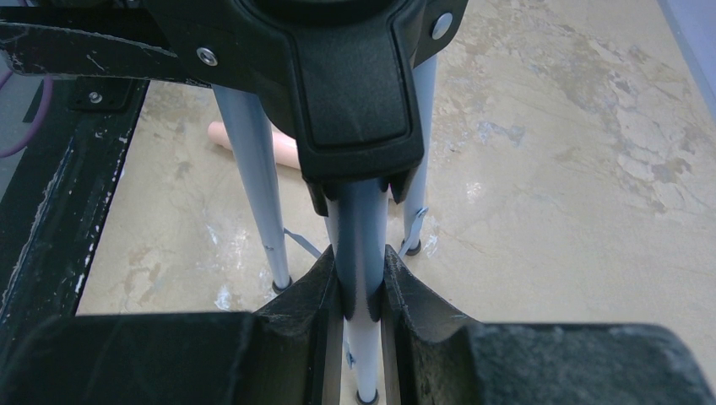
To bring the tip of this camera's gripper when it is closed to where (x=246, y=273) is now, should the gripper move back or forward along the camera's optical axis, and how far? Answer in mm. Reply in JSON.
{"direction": "forward", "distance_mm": 216}

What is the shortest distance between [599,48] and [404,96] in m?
0.553

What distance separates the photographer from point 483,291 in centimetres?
35.8

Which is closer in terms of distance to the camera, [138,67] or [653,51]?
[138,67]

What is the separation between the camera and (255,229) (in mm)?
382

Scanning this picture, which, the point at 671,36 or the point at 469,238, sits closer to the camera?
the point at 469,238

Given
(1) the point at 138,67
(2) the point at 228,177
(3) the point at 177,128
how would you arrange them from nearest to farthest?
(1) the point at 138,67 → (2) the point at 228,177 → (3) the point at 177,128

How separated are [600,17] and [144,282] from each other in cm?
67.1

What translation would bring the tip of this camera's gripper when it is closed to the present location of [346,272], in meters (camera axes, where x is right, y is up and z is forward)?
(-0.003, 0.007, -0.041)

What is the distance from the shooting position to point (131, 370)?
0.101 feet

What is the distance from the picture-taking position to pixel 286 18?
7.6 cm

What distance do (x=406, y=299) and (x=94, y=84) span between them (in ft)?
1.733

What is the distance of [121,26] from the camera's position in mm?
129

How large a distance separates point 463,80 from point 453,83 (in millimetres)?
14

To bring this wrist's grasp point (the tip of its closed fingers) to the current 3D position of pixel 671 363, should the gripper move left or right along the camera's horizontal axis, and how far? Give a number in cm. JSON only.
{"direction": "right", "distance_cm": 2.9}

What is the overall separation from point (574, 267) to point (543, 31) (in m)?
0.334

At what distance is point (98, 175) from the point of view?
406mm

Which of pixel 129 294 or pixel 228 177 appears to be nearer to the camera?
pixel 129 294

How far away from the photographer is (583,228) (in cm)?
38.5

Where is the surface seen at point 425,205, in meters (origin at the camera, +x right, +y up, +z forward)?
(0.066, 0.002, 0.395)

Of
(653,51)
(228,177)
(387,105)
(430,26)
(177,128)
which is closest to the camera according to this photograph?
(387,105)

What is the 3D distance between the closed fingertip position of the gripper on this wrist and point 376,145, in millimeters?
83

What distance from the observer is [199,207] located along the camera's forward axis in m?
0.394

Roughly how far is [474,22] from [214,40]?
0.506 m

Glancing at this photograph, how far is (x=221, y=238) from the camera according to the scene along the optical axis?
1.245ft

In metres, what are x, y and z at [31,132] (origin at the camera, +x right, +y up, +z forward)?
(-0.390, 0.088, 0.425)

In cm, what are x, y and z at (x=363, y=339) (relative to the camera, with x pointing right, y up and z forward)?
(-0.1, -5.0, 13.9)
